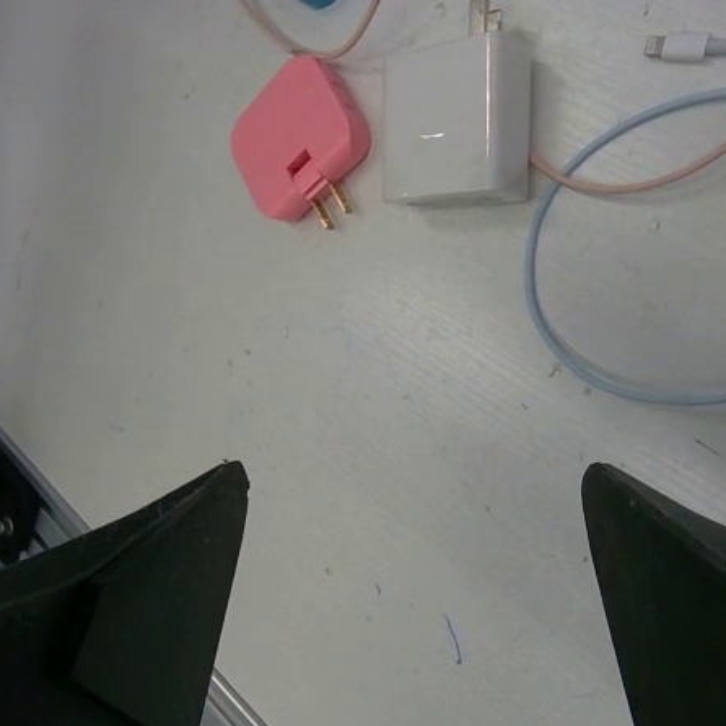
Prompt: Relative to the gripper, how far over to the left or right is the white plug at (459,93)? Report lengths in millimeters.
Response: 16 mm to the right

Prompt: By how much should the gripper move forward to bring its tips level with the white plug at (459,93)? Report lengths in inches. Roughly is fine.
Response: 6 in

